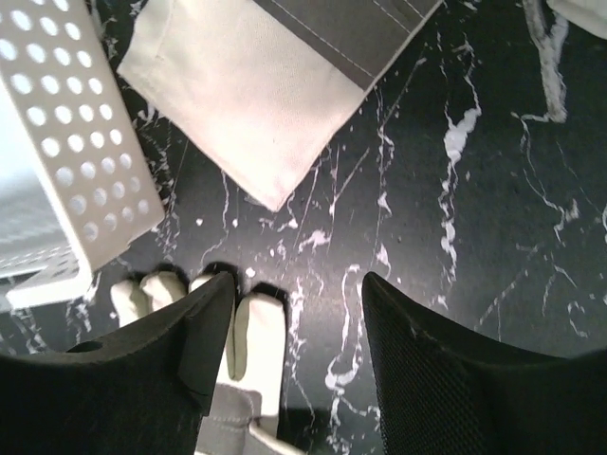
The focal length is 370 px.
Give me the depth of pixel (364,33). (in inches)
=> 7.5 in
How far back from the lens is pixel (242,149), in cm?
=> 22.4 cm
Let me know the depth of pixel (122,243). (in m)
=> 0.209 m
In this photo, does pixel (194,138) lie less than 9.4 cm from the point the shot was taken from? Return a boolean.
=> false
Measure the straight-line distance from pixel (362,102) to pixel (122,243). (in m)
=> 0.154 m
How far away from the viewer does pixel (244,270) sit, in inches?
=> 10.1 in
